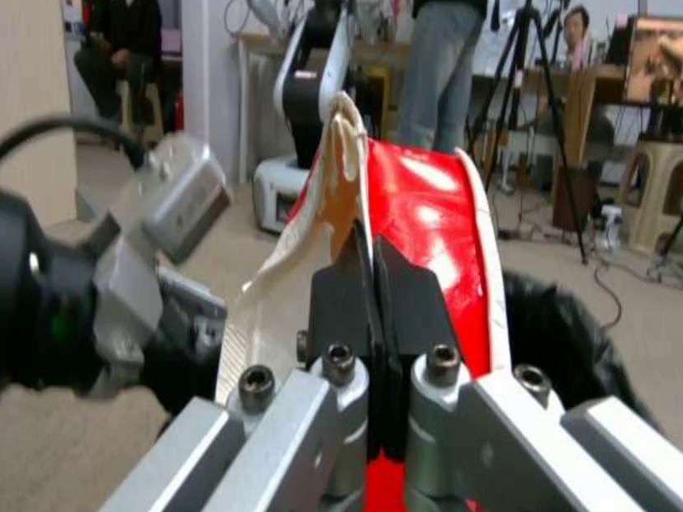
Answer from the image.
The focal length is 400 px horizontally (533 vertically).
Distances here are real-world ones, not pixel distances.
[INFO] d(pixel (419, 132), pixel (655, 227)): 1.25 m
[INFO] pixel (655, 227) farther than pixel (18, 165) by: 0.58 m
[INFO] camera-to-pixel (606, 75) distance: 2.20 m
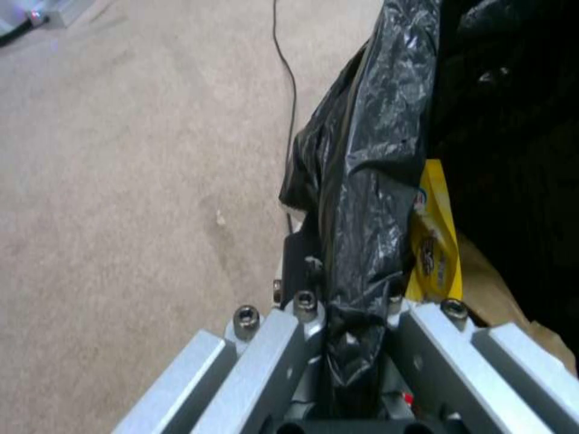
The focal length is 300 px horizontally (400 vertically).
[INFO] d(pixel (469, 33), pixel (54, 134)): 0.88 m
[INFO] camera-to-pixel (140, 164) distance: 0.65 m
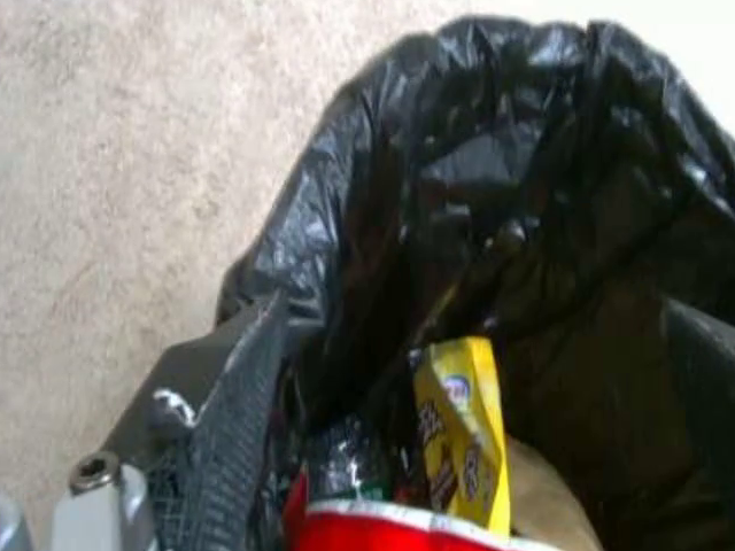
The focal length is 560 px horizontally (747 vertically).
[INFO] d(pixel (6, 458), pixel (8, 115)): 0.18 m
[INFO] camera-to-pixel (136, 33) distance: 0.46 m
